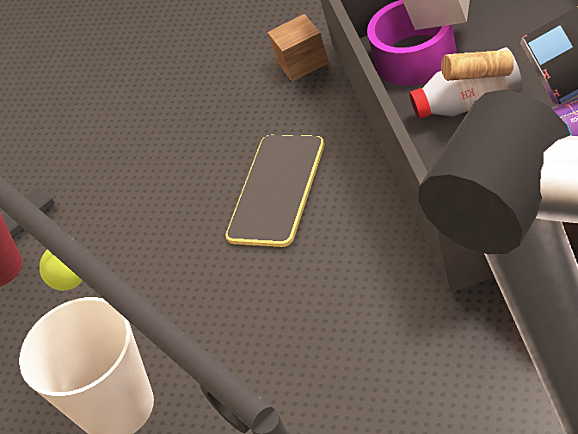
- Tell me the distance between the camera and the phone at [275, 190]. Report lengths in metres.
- About 1.131 m.
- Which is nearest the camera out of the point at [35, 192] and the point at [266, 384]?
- Going with the point at [266, 384].
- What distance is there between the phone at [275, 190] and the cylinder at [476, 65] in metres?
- Best guess: 0.242 m.
